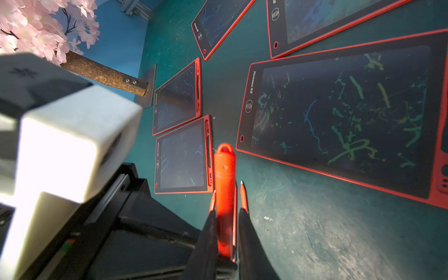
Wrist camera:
(1) The gripper tips — how far from the writing tablet seen at (343, 113)?
Solution: approx. 176 millimeters
